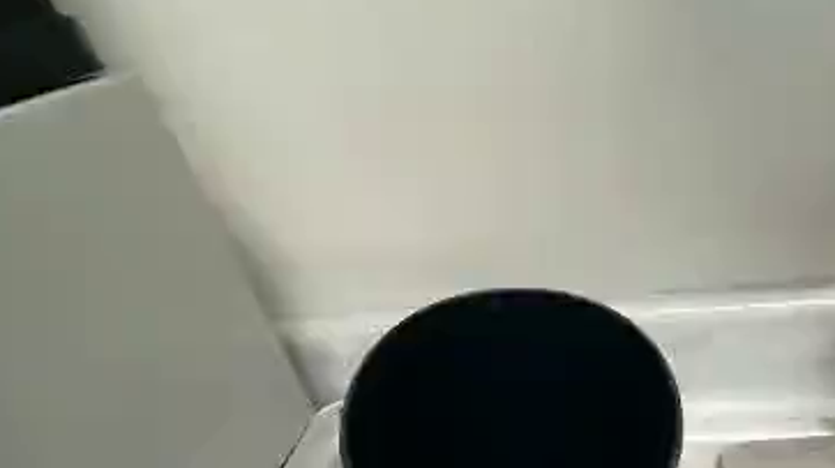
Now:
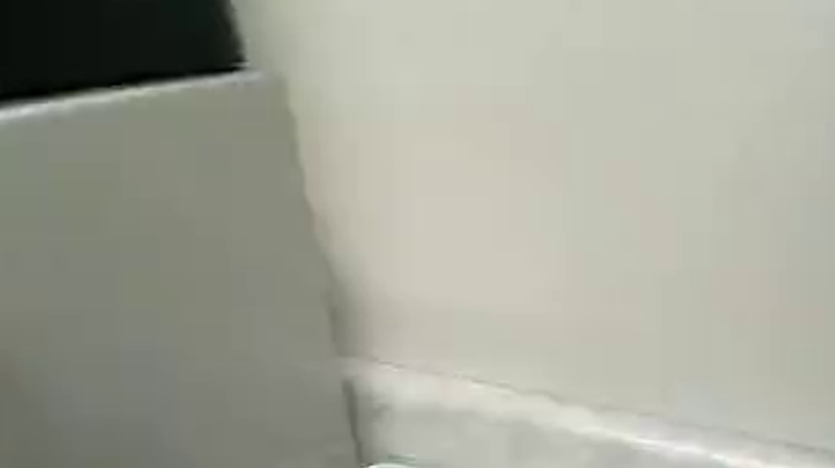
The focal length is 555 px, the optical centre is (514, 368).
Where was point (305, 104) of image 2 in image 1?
[175, 100]
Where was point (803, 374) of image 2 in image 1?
[649, 227]
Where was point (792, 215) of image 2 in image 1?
[594, 92]
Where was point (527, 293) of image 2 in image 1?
[410, 219]
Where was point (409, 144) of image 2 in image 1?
[272, 112]
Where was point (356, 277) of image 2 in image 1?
[266, 245]
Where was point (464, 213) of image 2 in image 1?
[337, 161]
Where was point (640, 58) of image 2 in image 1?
out of view
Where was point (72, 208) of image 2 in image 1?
out of view
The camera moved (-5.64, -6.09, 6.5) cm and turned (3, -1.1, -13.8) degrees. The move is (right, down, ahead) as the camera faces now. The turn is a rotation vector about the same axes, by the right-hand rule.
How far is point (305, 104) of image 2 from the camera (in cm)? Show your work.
Same point in image 1: (175, 100)
Lens distortion: small
With the camera's turn undone = (175, 100) rotated by (-3, 1.1, 13.8) degrees = (265, 69)
Disparity in x = 265 − 305 = -40 px
Pixels from centre = 265 − 514 = -249 px
Depth = (focal length × move right − pixels from centre × move ahead) / disparity = (555 × (-5.64) − (-249) × 6.5) / (-40) = (-3130.2 − (-1618.5)) / (-40) = -1511.7 / (-40) = 37.8 cm
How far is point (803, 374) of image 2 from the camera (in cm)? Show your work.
Same point in image 1: (649, 227)
Lens distortion: small
With the camera's turn undone = (649, 227) rotated by (-3, 1.1, 13.8) degrees = (685, 294)
Disparity in x = 685 − 803 = -118 px
Pixels from centre = 685 − 514 = 171 px
Depth = (focal length × move right − pixels from centre × move ahead) / disparity = (555 × (-5.64) − 171 × 6.5) / (-118) = (-3130.2 − 1111.5) / (-118) = -4241.7 / (-118) = 35.9 cm
